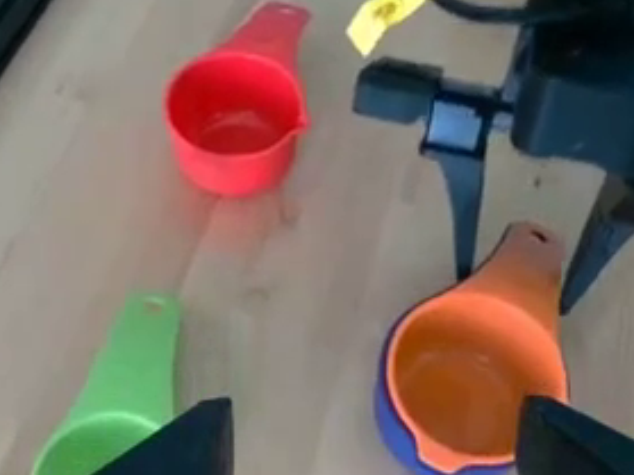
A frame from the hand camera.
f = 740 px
Suppose a robot must pull the green cup at (121, 410), not push it, so it ends up further off-centre in the image. Which side of the green cup at (121, 410) should the gripper hold, right or left?
Left

If a printed copy of the photo were rotated by 180 degrees once, where would the green cup at (121, 410) be, left or right?
Right

Suppose a haze effect is added that grows stronger toward the top of the picture; which of the red cup at (239, 117) or the green cup at (121, 410) looks hazier?
The red cup

